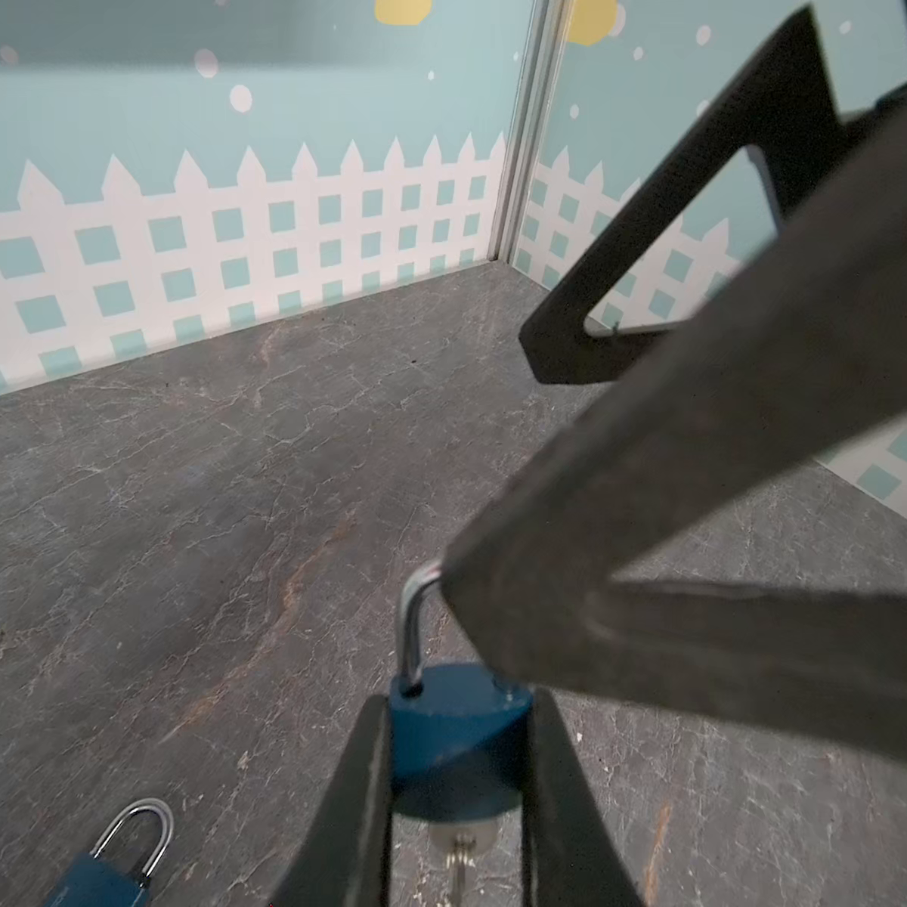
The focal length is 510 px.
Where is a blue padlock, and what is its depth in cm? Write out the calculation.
Location: (459, 713)
Edge pixels: (390, 687), (532, 701)
Apparent span = √((532 − 390)² + (701 − 687)²) = 143 px
Actual span ≈ 2.5 cm
Depth = focal length × actual span ÷ apparent span = 510 × 2.5 ÷ 143 = 8.9 cm
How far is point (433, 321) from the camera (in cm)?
62.6
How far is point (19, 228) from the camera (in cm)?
42.1
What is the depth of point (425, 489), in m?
0.43
